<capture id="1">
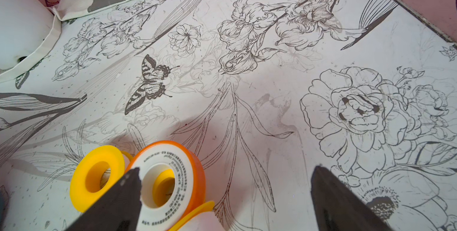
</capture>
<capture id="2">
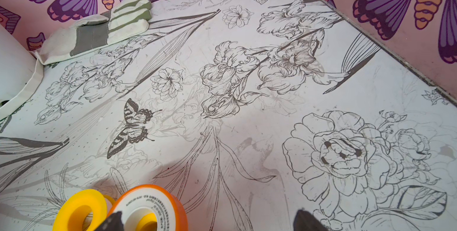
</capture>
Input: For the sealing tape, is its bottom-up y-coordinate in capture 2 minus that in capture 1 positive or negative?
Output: negative
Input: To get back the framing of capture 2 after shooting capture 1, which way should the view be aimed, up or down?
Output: up
